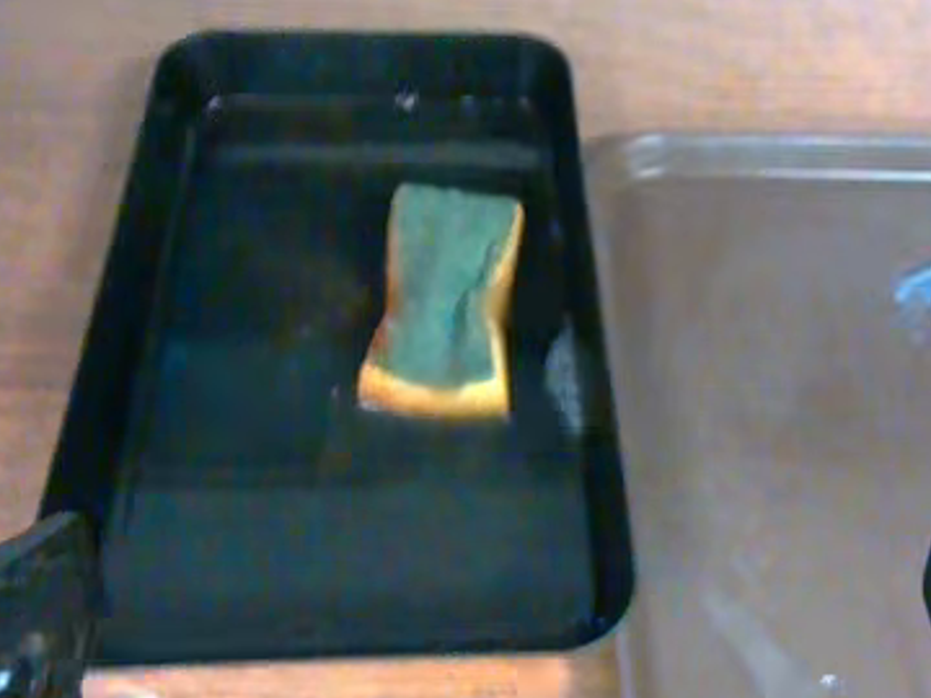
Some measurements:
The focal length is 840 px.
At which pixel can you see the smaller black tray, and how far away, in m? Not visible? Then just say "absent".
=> <337, 332>, 0.344 m
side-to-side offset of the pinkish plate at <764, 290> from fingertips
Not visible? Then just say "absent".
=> absent
